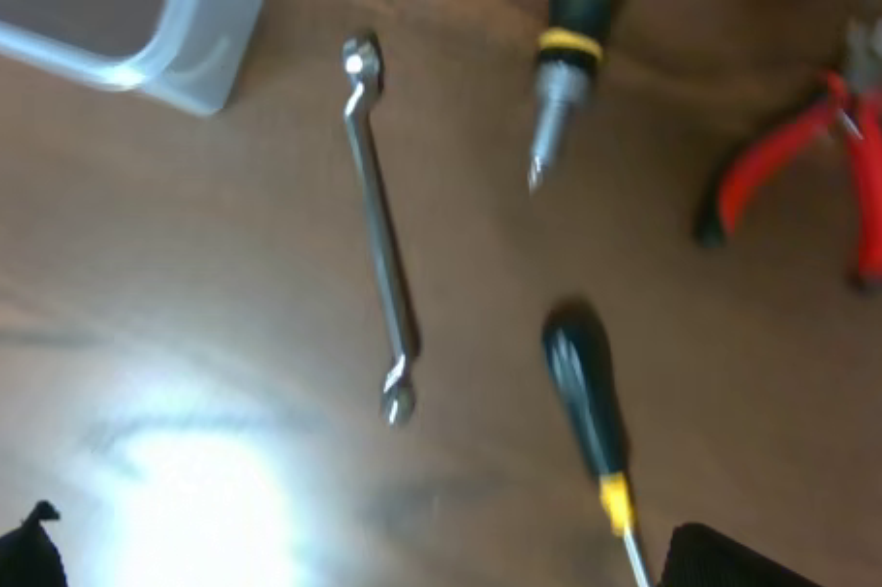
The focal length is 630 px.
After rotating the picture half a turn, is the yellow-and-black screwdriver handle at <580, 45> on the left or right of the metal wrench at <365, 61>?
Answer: Left.
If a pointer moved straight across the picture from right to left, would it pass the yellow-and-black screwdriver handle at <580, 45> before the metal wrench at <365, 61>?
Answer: Yes.
